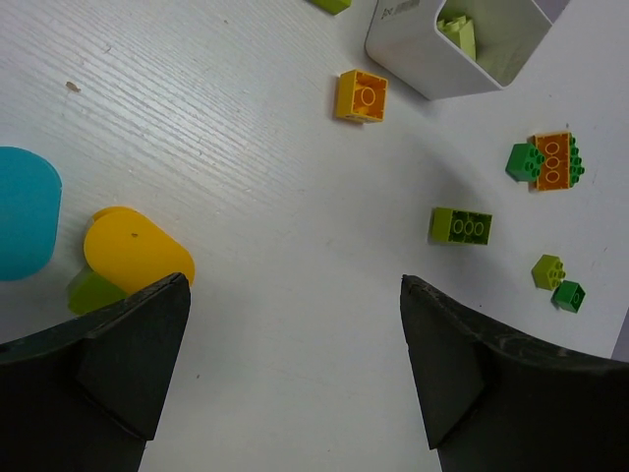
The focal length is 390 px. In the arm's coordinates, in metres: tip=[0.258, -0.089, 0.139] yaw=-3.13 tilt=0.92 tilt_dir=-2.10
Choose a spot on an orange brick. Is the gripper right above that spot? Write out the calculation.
Orange brick: pixel (553, 145)
Spot straight below the gripper: (191, 243)
Gap right in the image ≈ 0.398 m
Gap up in the image ≈ 0.085 m
Image right, in the arm's axes = (cos(yaw), sin(yaw)) = (cos(-3.13), sin(-3.13)) = (-1.000, -0.012)
Image up, in the arm's axes = (-sin(yaw), cos(yaw)) = (0.012, -1.000)
Move = gap right · image right + gap up · image up = 0.398 · (-1.000, -0.012) + 0.085 · (0.012, -1.000) = (-0.397, -0.090) m
New position = tip + move = (0.258, -0.089) + (-0.397, -0.090) = (-0.139, -0.179) m
Length of the move = √((-0.397)² + (-0.090)²) = 0.407 m
Lined up (within 0.02 m)? 0.407 ≥ 0.02, so no
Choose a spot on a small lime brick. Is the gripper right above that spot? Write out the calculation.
Small lime brick: pixel (548, 272)
Spot straight below the gripper: (191, 243)
Gap right in the image ≈ 0.429 m
Gap up in the image ≈ -0.066 m
Image right, in the arm's axes = (cos(yaw), sin(yaw)) = (cos(-3.13), sin(-3.13)) = (-1.000, -0.012)
Image up, in the arm's axes = (-sin(yaw), cos(yaw)) = (0.012, -1.000)
Move = gap right · image right + gap up · image up = 0.429 · (-1.000, -0.012) + (-0.066) · (0.012, -1.000) = (-0.430, 0.061) m
New position = tip + move = (0.258, -0.089) + (-0.430, 0.061) = (-0.172, -0.028) m
Length of the move = √((-0.430)² + 0.061²) = 0.434 m
Lined up (within 0.02 m)? 0.434 ≥ 0.02, so no
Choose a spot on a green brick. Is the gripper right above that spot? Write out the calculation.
Green brick: pixel (462, 226)
Spot straight below the gripper: (191, 243)
Gap right in the image ≈ 0.250 m
Gap up in the image ≈ 0.000 m
Image right, in the arm's axes = (cos(yaw), sin(yaw)) = (cos(-3.13), sin(-3.13)) = (-1.000, -0.012)
Image up, in the arm's axes = (-sin(yaw), cos(yaw)) = (0.012, -1.000)
Move = gap right · image right + gap up · image up = 0.250 · (-1.000, -0.012) + 0.000 · (0.012, -1.000) = (-0.250, -0.003) m
New position = tip + move = (0.258, -0.089) + (-0.250, -0.003) = (0.008, -0.092) m
Length of the move = √((-0.250)² + (-0.003)²) = 0.250 m
Lined up (within 0.02 m)? 0.250 ≥ 0.02, so no
